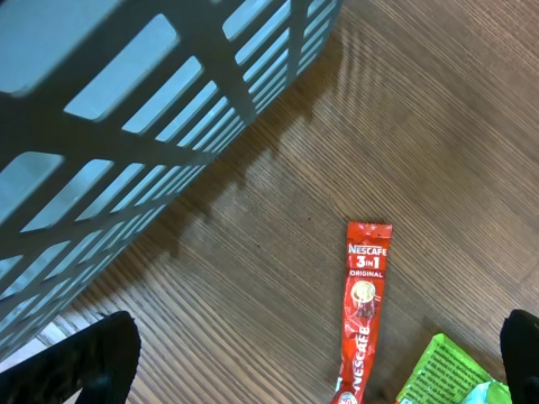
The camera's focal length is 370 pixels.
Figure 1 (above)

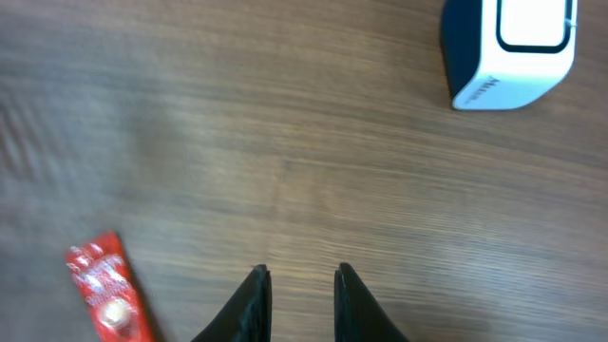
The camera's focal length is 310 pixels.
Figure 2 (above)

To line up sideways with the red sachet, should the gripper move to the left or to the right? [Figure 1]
right

